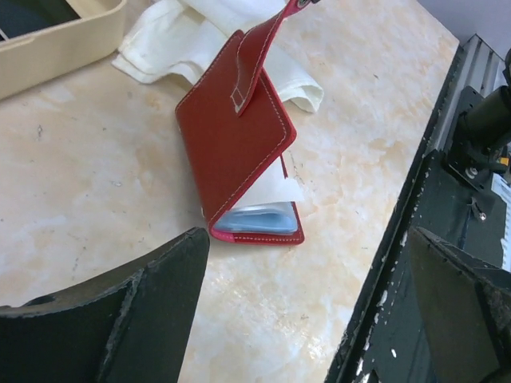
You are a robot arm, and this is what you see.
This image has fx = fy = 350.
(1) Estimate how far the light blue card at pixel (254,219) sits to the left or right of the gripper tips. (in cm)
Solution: My estimate is 3.3 centimetres to the left.
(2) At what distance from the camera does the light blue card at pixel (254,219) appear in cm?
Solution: The camera is 21.6 centimetres from the light blue card at pixel (254,219).
